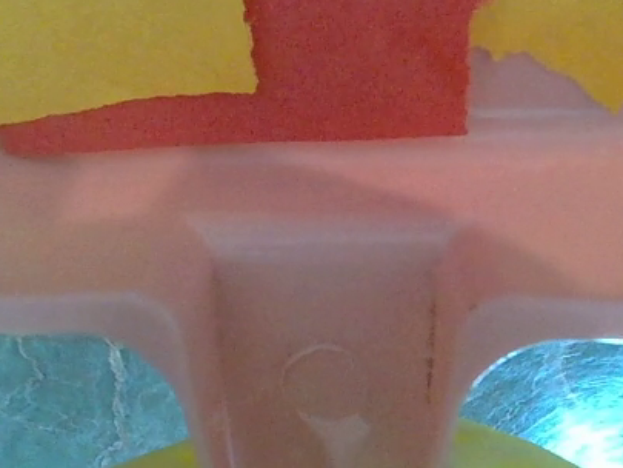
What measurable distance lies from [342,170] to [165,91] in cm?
2.2

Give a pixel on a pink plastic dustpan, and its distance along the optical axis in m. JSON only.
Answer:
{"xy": [323, 231], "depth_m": 0.058}

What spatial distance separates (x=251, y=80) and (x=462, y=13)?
0.02 meters

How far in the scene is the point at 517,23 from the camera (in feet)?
0.22

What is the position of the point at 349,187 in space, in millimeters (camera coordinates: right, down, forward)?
(4, -5, 64)

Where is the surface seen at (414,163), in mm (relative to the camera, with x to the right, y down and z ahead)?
(11, -8, 67)

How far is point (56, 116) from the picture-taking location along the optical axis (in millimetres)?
69

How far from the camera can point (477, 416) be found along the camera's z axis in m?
0.14

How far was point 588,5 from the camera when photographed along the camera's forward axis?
2.57 inches

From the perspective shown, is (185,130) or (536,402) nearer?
(185,130)

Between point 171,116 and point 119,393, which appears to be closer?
point 171,116

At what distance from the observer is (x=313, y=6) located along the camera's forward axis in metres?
0.06

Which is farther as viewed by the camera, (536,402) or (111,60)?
(536,402)

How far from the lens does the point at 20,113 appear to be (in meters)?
0.07

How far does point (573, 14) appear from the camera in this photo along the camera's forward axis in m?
0.07

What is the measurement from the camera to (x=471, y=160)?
0.220ft

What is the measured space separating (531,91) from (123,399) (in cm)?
10.6
